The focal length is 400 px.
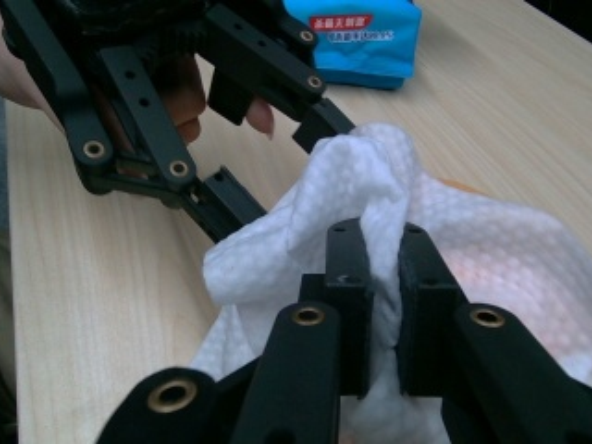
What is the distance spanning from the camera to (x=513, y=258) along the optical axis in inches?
4.17

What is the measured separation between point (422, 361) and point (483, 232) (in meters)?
0.05

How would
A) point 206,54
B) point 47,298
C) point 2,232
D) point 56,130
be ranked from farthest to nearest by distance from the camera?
1. point 2,232
2. point 56,130
3. point 47,298
4. point 206,54

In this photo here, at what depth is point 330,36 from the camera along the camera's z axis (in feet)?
1.01

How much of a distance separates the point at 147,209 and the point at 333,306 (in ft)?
0.64

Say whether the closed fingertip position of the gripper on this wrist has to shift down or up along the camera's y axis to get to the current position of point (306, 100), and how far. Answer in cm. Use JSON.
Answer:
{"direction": "up", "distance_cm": 5.3}

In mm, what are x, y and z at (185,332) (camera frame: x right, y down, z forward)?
(-52, 53, 197)

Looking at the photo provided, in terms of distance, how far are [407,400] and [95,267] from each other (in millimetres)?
186

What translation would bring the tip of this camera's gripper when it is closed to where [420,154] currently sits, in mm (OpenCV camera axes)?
(75, -57, 183)

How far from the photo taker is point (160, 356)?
0.622 ft

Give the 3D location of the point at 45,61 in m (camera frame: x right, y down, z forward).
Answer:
(-0.069, -0.044, 0.118)

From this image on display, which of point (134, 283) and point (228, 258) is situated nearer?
point (228, 258)

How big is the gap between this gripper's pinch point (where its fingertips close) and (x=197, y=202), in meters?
0.05

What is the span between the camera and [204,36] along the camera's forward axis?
0.491 feet

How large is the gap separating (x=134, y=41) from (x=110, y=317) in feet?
0.42

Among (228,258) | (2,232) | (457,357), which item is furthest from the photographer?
(2,232)

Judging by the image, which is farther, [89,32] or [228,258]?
[89,32]

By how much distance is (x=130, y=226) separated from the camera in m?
0.23

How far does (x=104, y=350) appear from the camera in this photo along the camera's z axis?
0.19m

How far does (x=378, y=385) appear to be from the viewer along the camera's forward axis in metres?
0.08

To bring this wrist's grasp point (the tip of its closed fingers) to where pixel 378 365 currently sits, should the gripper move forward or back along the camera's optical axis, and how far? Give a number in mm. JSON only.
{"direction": "back", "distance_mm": 30}

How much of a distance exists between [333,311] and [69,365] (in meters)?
0.16

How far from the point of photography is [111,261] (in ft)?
0.72

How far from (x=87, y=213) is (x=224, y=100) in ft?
0.37

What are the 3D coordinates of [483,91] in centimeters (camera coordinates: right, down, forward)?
(17.5, -12.2, 35.9)

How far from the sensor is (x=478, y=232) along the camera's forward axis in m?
0.11

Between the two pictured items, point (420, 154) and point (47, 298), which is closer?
point (47, 298)
